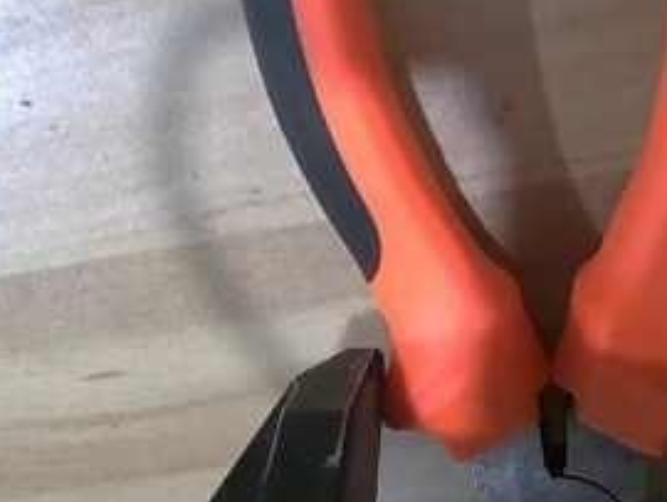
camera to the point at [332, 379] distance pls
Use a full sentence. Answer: The range from the camera to the point at [332, 379] is 0.113 m.
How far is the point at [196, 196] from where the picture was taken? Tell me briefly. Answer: The camera depth at the point at [196, 196] is 0.140 m.
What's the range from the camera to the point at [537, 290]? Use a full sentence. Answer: The distance between the camera and the point at [537, 290] comes out to 0.124 m.
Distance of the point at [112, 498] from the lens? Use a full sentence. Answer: Judging by eye, the point at [112, 498] is 0.157 m from the camera.
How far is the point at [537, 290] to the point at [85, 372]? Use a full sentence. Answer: A straight line from the point at [537, 290] to the point at [85, 372] would be 0.071 m long.
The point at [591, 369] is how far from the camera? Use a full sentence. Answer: The estimated depth of the point at [591, 369] from the camera is 0.105 m.
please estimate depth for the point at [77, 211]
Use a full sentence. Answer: From where the picture was taken, the point at [77, 211] is about 0.146 m away.
